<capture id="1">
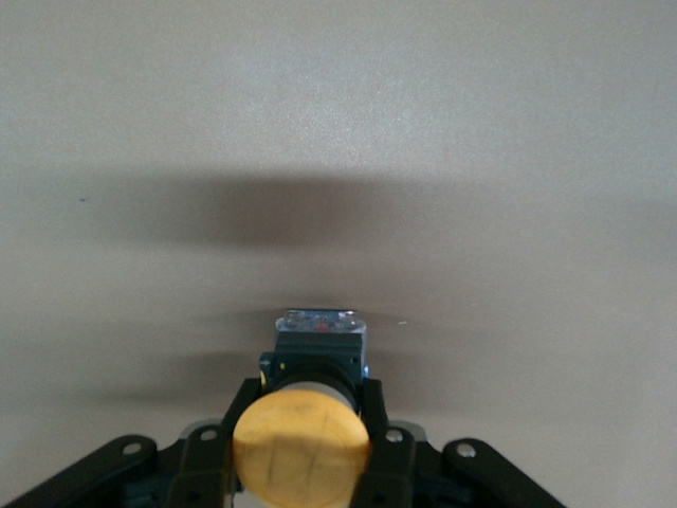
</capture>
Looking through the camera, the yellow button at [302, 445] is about 4.3 in away.
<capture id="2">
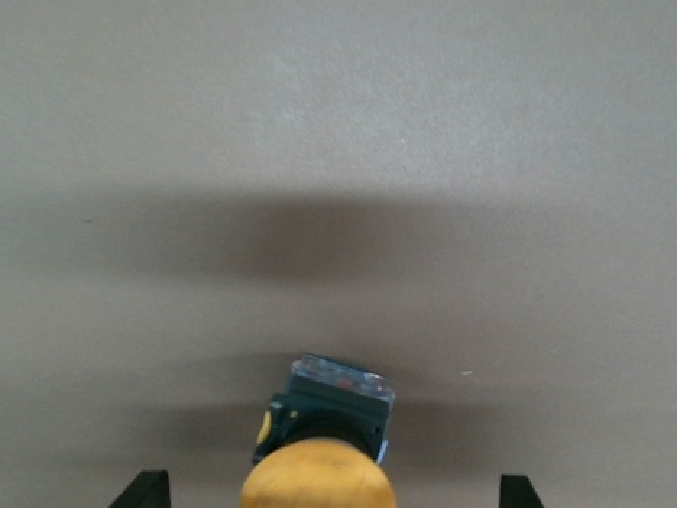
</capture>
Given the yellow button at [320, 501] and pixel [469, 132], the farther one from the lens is pixel [469, 132].
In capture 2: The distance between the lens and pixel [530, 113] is 7.7 in.
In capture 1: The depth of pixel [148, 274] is 7.0 in.
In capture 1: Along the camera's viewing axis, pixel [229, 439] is 4.6 in out.
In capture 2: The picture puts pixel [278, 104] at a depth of 7.8 in.
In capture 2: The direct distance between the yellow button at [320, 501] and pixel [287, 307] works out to 3.4 in.
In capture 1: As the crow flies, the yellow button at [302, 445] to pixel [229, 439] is 0.9 in.
